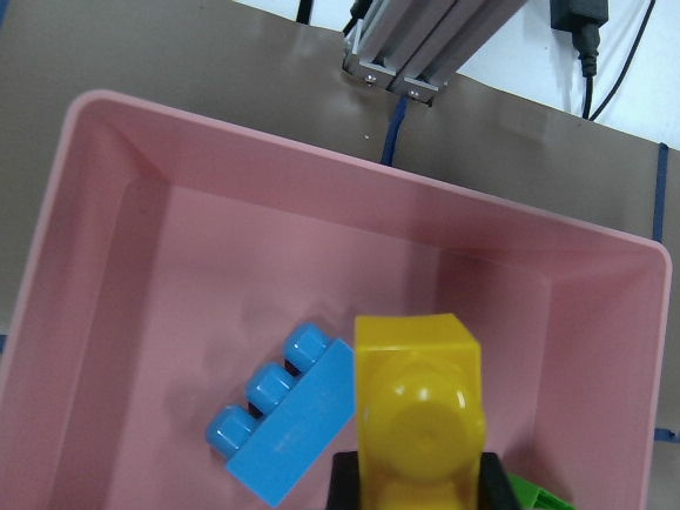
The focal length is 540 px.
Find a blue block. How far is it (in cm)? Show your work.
Pixel: (307, 408)
Edges: (235, 475), (346, 344)
Size in pixels = √((346 - 235)² + (475 - 344)²) = 172 px
Real size ≈ 9.5 cm
Distance from the camera = focal length × real size / size in pixels = 540 × 9.5 / 172 = 29.8 cm
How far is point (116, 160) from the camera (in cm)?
28.4
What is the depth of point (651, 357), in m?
0.321
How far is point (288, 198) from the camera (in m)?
0.325
